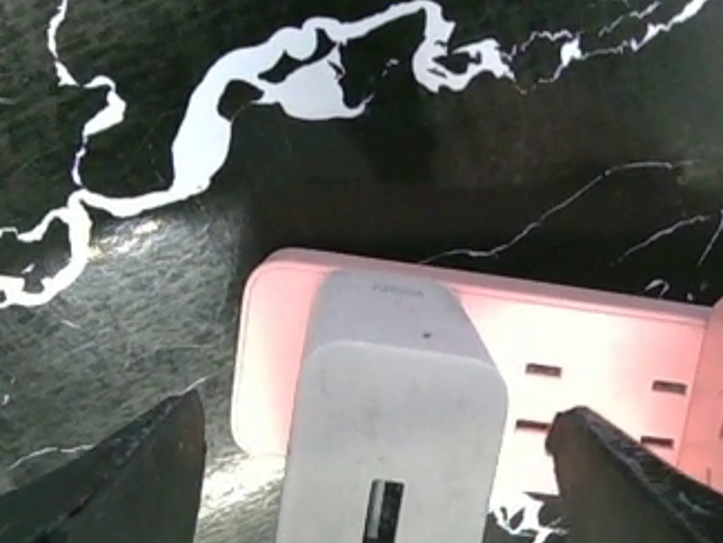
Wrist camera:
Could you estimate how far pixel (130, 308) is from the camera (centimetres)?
20.5
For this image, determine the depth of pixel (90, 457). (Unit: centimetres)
11.1
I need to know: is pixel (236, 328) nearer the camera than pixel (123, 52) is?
no
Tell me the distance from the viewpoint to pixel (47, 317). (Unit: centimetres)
20.2
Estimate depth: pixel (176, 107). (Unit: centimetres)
18.8
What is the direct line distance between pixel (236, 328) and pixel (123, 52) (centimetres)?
6.9
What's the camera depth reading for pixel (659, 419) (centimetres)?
18.6
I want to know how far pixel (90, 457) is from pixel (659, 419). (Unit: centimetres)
12.5
